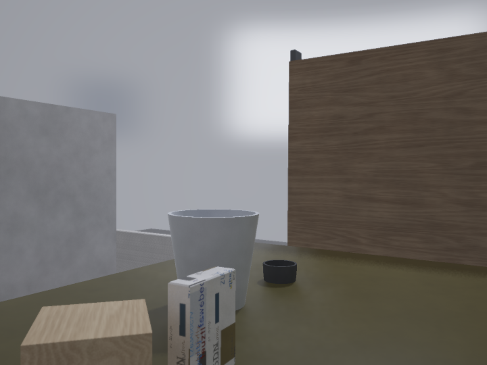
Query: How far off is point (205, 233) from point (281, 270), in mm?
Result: 140mm.
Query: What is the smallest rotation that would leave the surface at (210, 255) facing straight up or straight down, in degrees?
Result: 81 deg.
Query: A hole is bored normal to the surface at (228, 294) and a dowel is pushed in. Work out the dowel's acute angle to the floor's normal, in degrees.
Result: 90 deg.
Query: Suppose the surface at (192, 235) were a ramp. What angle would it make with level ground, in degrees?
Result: 82 deg.
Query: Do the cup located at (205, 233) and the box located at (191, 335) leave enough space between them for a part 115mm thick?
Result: No.
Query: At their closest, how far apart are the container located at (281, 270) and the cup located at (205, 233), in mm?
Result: 59mm.
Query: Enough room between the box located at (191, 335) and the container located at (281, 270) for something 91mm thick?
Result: Yes.
